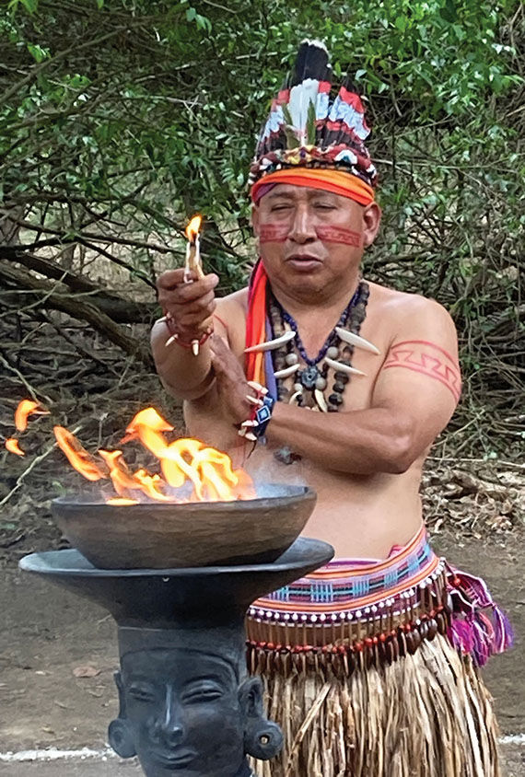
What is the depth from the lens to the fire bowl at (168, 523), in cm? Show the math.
Edge pixels: (56, 523), (313, 510)
True size across the view ≈ 33.2 cm
Size in pixels = √((313 − 56)² + (523 − 510)²) = 257 px
Focal length ≈ 4490 px
Depth = focal length × true size / size in pixels = 4490 × 33.2 / 257 = 580.0 cm
